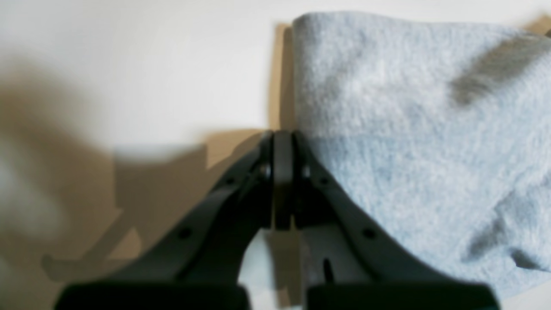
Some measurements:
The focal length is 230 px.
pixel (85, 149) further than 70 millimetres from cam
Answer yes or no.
yes
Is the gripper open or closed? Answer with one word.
closed
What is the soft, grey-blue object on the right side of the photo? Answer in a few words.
a piece of cloth
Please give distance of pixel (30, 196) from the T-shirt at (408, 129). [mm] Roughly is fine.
208 millimetres
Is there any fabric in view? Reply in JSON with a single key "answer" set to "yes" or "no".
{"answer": "yes"}
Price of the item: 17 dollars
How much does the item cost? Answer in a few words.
17 dollars
